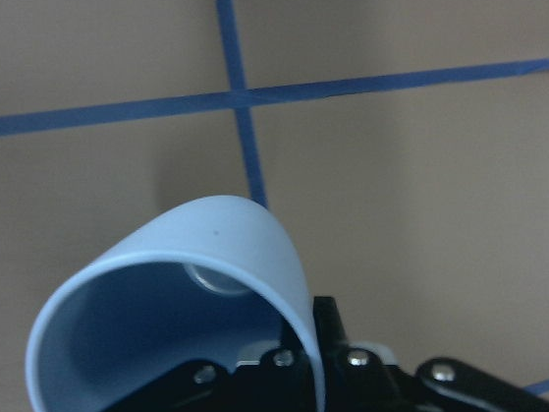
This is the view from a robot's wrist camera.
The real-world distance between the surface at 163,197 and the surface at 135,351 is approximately 10.8 cm.
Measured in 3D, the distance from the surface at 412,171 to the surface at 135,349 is 20.1 cm.
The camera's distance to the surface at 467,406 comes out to 9.4 cm.
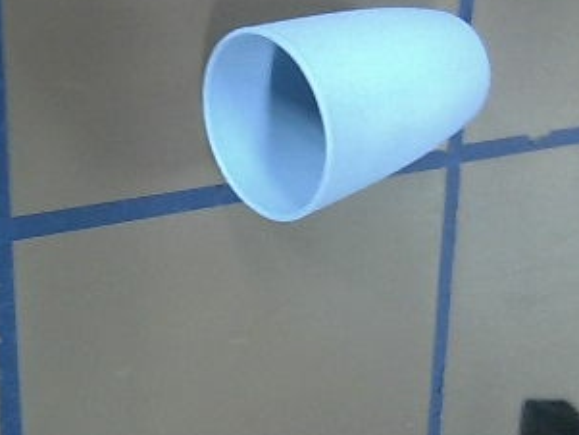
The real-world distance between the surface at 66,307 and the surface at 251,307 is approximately 9.3 cm.
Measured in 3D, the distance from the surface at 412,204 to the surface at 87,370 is 18.6 cm.
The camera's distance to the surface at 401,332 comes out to 48.5 cm.
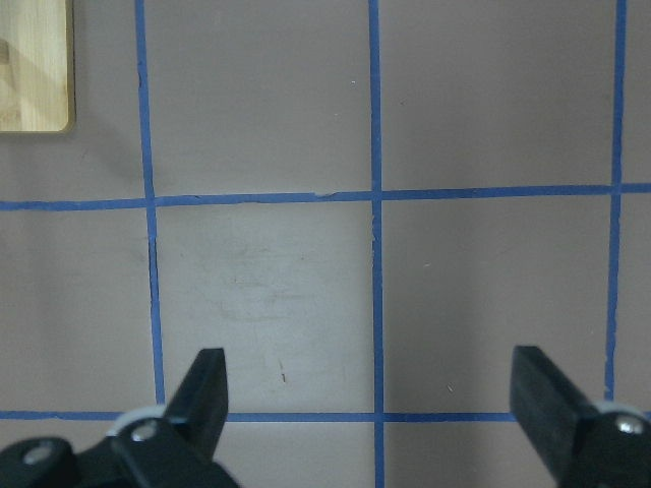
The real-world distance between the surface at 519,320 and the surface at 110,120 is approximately 47.5 cm.
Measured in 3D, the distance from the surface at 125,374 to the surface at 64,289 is 11.4 cm.
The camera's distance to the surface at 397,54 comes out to 47.7 cm.
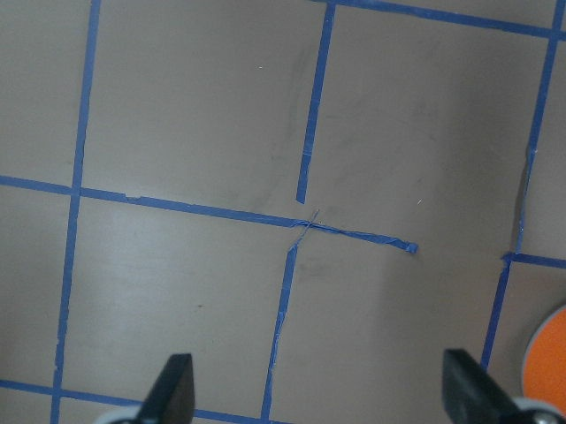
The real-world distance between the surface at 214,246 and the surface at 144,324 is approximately 12.1 cm.
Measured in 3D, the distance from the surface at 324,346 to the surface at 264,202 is 17.7 cm.
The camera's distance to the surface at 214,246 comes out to 45.4 cm.
